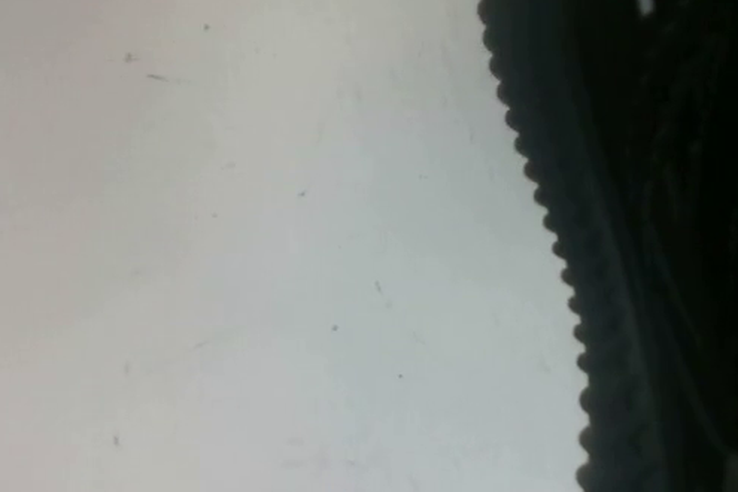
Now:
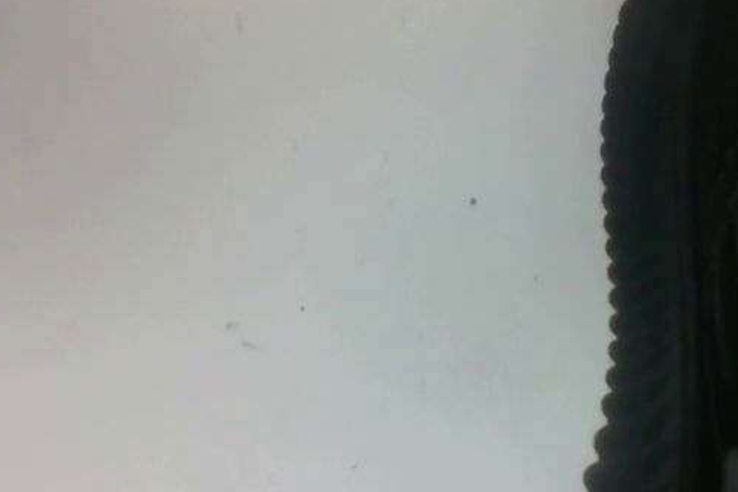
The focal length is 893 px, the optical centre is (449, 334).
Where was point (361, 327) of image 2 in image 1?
[302, 30]
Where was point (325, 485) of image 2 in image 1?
[297, 208]
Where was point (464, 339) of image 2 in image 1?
[419, 29]
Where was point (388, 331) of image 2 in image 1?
[333, 32]
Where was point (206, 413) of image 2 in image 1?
[153, 149]
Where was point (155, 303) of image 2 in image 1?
[68, 33]
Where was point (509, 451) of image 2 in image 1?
[485, 147]
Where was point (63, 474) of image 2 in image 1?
[18, 233]
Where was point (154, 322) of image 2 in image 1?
[72, 56]
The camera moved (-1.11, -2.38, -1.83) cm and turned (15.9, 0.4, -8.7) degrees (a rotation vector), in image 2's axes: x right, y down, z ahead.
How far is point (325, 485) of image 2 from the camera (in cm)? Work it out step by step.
Same point in image 1: (297, 208)
Lens distortion: small
Without the rotation = (297, 208) rotated by (-15.9, -0.4, 8.7) degrees = (293, 434)
Disparity in y = 434 - 485 = -51 px
Pixels from centre = 434 - 334 = 100 px
Depth = (focal length * move down - pixels from centre * move ahead) / disparity = (893 * (-2.38) - 100 * (-1.83)) / (-51) = (-2125.34 - (-183)) / (-51) = -1942.34 / (-51) = 38.1 cm
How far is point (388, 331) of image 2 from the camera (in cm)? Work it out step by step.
Same point in image 1: (333, 32)
Lens distortion: small
Without the rotation = (333, 32) rotated by (-15.9, -0.4, 8.7) degrees = (359, 276)
Disparity in y = 276 - 331 = -55 px
Pixels from centre = 276 - 334 = -58 px
Depth = (focal length * move down - pixels from centre * move ahead) / disparity = (893 * (-2.38) - (-58) * (-1.83)) / (-55) = (-2125.34 - 106.14) / (-55) = -2231.48 / (-55) = 40.6 cm
